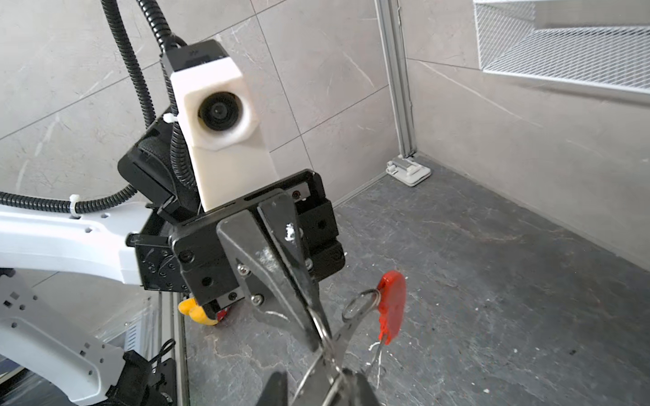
How far away from the viewer does pixel column 19, row 381 sit?
26.7in
Does pixel column 456, row 236 lie beyond 59in of the camera? True or false?
false
Compute the depth of pixel column 224, row 89 in camera coordinates.
5.5in
Verify: pixel column 399, row 98 has smaller depth from the camera than pixel column 265, row 258. True or false?
false
What distance separates pixel column 456, row 236 from pixel column 19, row 381?
40.5in
Of pixel column 614, row 344 and pixel column 335, row 161, which is a longer way from the camera?
pixel column 335, row 161
Work out how far pixel column 399, row 98 is from pixel column 614, row 344.
24.6in
